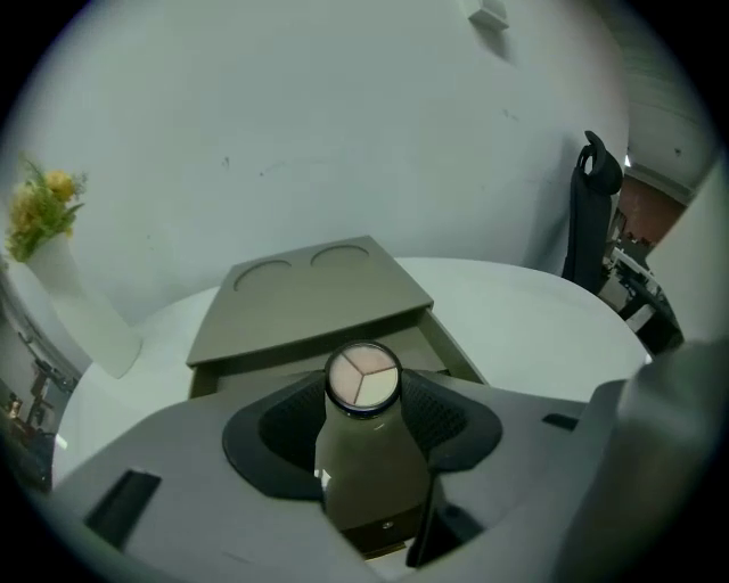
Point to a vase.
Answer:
(85, 313)

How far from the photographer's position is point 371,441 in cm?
10.4

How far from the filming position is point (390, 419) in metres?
0.13

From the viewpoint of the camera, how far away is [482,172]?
0.969 feet

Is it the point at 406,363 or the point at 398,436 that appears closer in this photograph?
the point at 398,436

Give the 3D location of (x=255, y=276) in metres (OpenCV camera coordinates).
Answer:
(-0.152, -0.017, 0.218)

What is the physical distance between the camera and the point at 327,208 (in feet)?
0.95

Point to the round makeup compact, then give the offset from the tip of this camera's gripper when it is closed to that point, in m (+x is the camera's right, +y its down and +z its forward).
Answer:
(362, 375), offset (-0.009, -0.002, -0.015)

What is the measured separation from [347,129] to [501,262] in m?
0.55

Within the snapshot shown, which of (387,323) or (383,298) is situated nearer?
(383,298)

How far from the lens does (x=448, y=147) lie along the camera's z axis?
0.848 feet

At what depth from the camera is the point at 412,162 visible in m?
0.27

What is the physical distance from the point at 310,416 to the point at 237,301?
16.6 cm

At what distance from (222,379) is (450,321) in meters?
0.27

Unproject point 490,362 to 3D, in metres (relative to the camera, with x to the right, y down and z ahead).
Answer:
(0.136, 0.081, 0.153)

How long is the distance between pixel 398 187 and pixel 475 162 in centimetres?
19.3

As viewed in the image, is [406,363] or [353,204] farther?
[353,204]

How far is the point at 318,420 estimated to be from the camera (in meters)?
0.08

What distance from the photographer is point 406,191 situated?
0.30 metres
